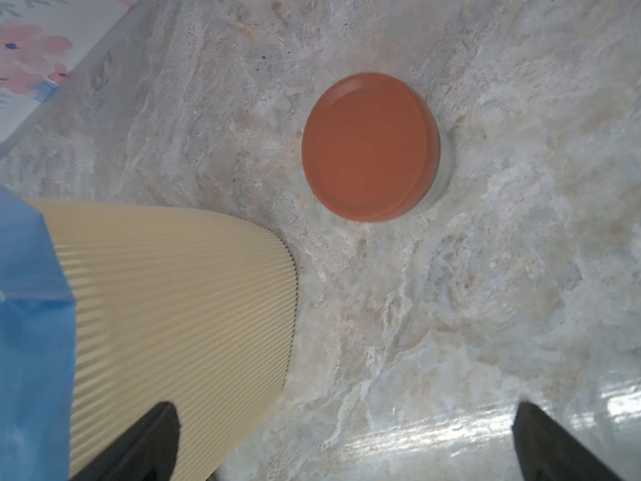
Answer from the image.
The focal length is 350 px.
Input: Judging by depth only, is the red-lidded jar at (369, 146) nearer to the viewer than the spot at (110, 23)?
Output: Yep.
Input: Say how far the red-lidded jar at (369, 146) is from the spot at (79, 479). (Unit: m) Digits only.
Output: 0.177
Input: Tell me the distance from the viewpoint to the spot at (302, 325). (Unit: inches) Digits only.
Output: 14.6
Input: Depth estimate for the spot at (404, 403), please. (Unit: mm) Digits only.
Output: 325
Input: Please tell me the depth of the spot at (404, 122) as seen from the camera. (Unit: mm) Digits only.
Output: 193
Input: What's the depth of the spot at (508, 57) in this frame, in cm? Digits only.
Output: 25.6
